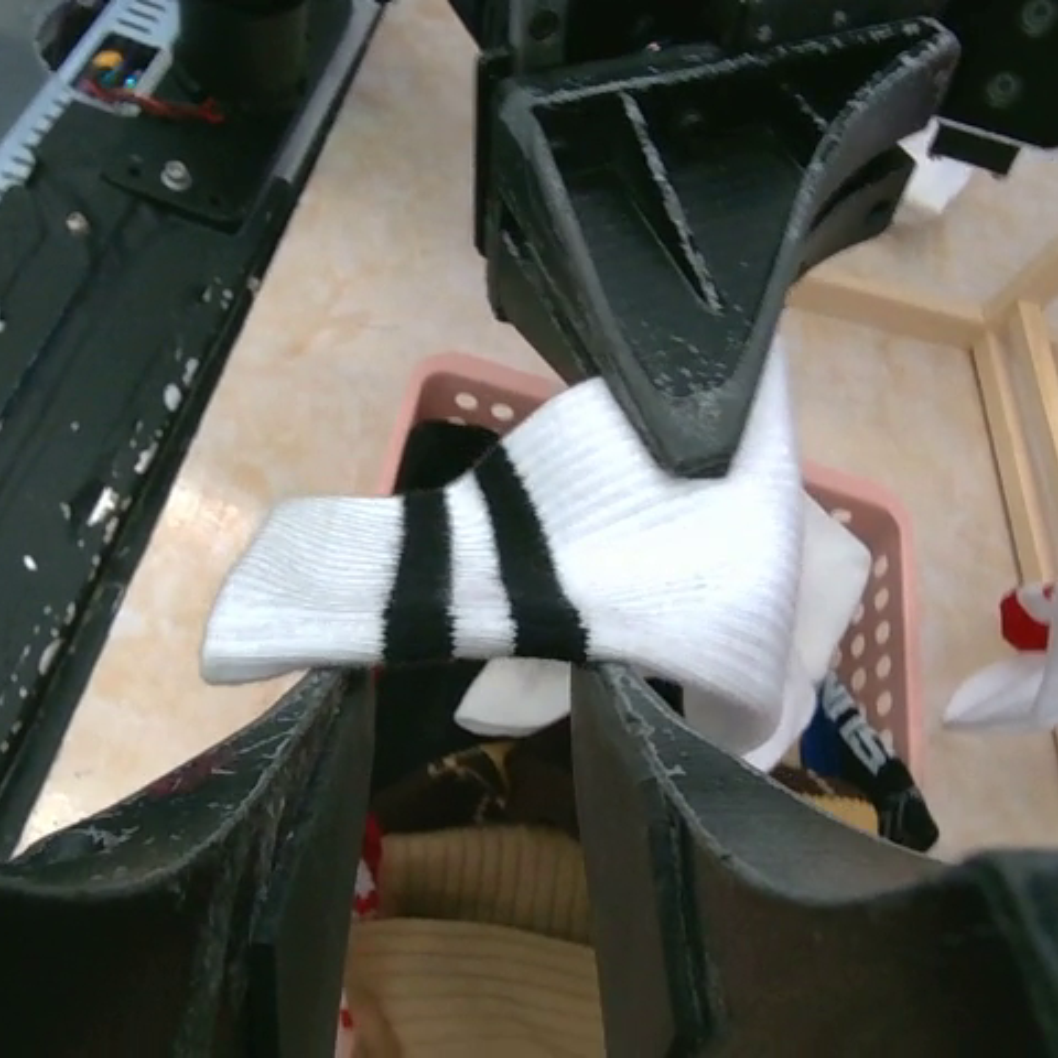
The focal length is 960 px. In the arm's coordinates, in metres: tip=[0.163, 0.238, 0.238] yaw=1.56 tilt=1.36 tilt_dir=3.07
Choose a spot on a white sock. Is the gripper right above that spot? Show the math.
White sock: at (578, 556)
Where the gripper would land: (473, 667)
Offset right in the picture ≈ 0.017 m
Offset up in the picture ≈ 0.019 m
Picture right, in the arm's axes = (cos(yaw), sin(yaw)) = (cos(1.56), sin(1.56)) = (0.011, 1.000)
Picture up, in the arm's axes = (-sin(yaw), cos(yaw)) = (-1.000, 0.011)
Move = offset right × picture right + offset up × picture up = 0.017 × (0.011, 1.000) + 0.019 × (-1.000, 0.011) = (-0.019, 0.017) m
Goal = tip + move = (0.163, 0.238) + (-0.019, 0.017) = (0.144, 0.255) m
Length of the move = √((-0.019)² + 0.017²) = 0.025 m
Lined up (within 0.02 m)? 0.025 ≥ 0.02, so no
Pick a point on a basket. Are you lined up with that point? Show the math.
Basket: at (468, 391)
Where the gripper would land: (473, 667)
Offset right in the picture ≈ 0.036 m
Offset up in the picture ≈ 0.167 m
Picture right, in the arm's axes = (cos(yaw), sin(yaw)) = (cos(1.56), sin(1.56)) = (0.011, 1.000)
Picture up, in the arm's axes = (-sin(yaw), cos(yaw)) = (-1.000, 0.011)
Move = offset right × picture right + offset up × picture up = 0.036 × (0.011, 1.000) + 0.167 × (-1.000, 0.011) = (-0.167, 0.038) m
Goal = tip + move = (0.163, 0.238) + (-0.167, 0.038) = (-0.004, 0.276) m
Length of the move = √((-0.167)² + 0.038²) = 0.171 m
Lined up (within 0.02 m)? 0.171 ≥ 0.02, so no
